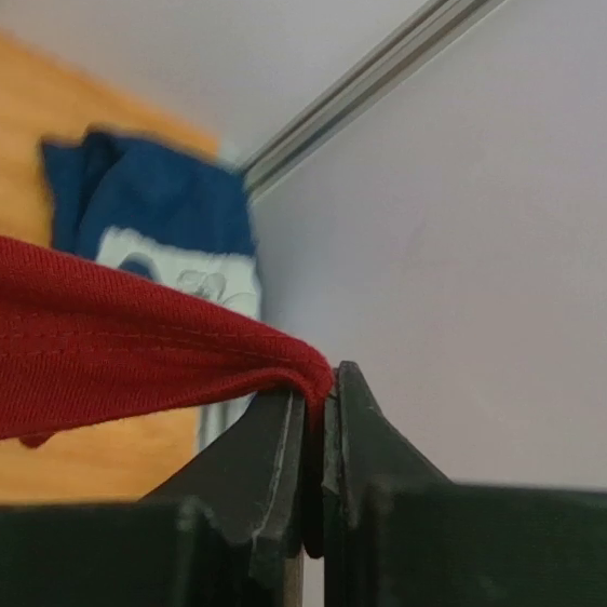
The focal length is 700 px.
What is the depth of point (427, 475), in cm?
8.4
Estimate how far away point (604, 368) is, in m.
0.401
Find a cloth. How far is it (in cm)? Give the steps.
Position in the image: (150, 206)
Opposite edges: (47, 174), (255, 248)
Apparent size = sqrt((255 - 47)**2 + (248 - 174)**2) = 221 px
Real size ~ 20.0 cm
Distance = focal length * real size / apparent size = 700 * 20.0 / 221 = 63.3 cm
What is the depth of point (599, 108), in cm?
46.2
